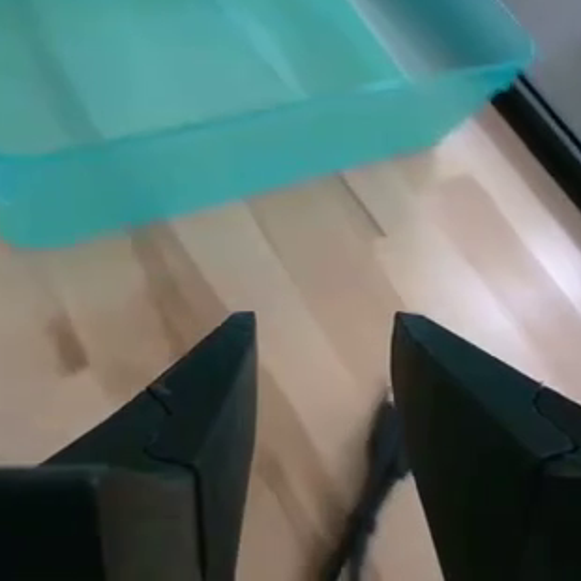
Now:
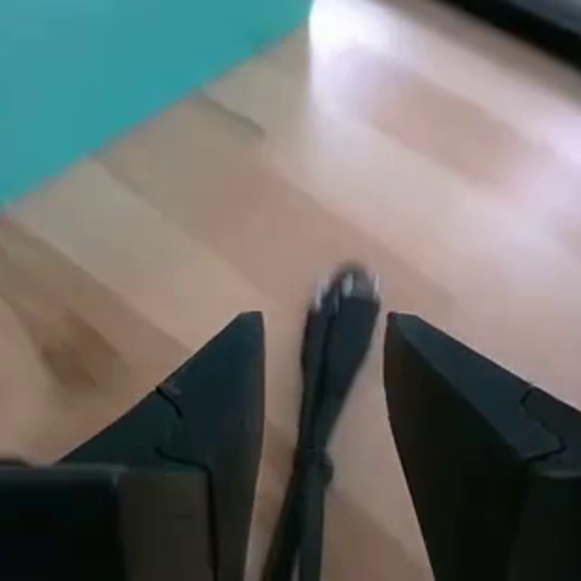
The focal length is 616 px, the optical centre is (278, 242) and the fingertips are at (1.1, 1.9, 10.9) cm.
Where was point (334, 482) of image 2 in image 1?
[375, 539]
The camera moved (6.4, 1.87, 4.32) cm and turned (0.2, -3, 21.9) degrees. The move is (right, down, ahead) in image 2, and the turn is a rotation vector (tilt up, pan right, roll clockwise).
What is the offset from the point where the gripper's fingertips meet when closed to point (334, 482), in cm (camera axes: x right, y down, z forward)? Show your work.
Match in image 1: (375, 539)
Lens distortion: small
Without the rotation = (375, 539) rotated by (-0.2, 3, -21.9) degrees = (514, 481)
Shift in x = 514 − 334 = 180 px
Pixels from centre = 514 − 278 = 236 px
Depth = (focal length × move right − pixels from centre × move ahead) / shift = (616 × 6.4 − 236 × 4.32) / 180 = (3942.4 − 1019.52) / 180 = 2922.88 / 180 = 16.2 cm
Right of the camera = (x − centre x) × depth / focal length = (334 − 278) × 16.2 / 616 = 1.5 cm
Down from the camera = (y − centre y) × depth / focal length = (482 − 242) × 16.2 / 616 = 6.3 cm
Offset = (right, down, depth) − fingertips = (1.5, 6.3, 16.2) − (1.1, 1.9, 10.9) = (0.4, 4.4, 5.3) cm
Would the fingertips close on that exact spot? no
